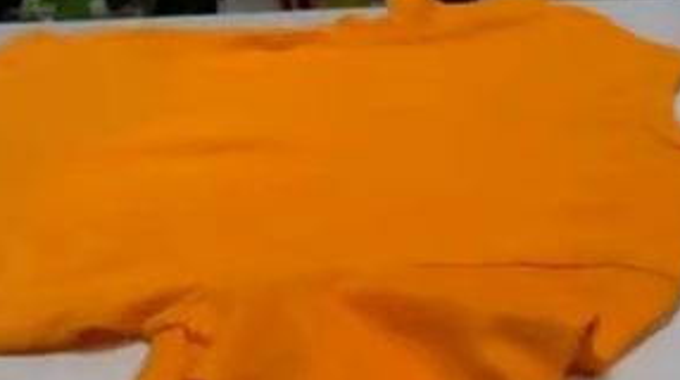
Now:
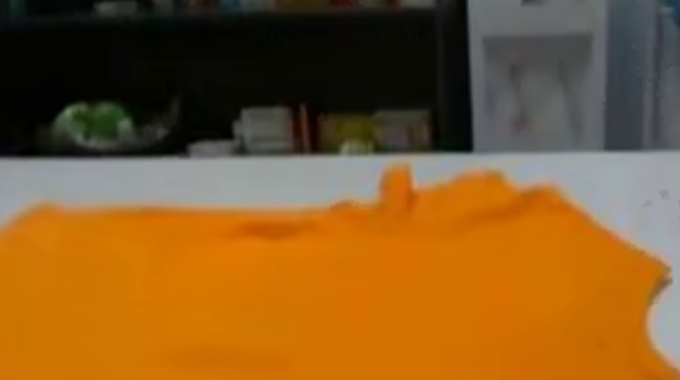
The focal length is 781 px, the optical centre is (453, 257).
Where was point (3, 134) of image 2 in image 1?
out of view
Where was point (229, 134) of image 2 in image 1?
[213, 10]
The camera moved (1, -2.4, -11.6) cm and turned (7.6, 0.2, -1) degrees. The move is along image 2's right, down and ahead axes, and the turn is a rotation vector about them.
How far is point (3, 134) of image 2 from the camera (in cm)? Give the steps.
Same point in image 1: out of view, so can't triangulate
Depth ~ 233.3 cm
